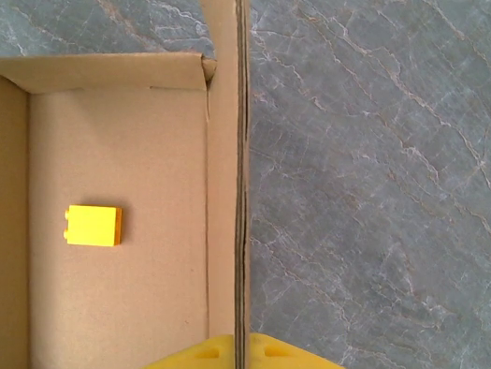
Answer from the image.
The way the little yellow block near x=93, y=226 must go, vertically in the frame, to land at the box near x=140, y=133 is up.
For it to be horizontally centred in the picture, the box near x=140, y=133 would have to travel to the right.
